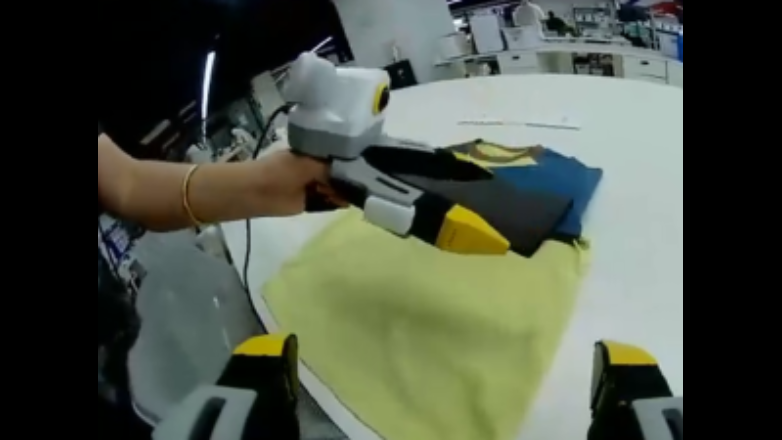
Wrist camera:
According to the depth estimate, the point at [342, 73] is 159 mm from the camera.
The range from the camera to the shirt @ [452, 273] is 248 mm.
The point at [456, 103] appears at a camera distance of 746 mm.
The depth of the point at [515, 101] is 593 mm.
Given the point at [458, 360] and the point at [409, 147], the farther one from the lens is the point at [409, 147].
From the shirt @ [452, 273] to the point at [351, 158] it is 146 mm.
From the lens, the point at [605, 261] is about 177 mm away.
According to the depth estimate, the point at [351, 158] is 187 mm from the camera.
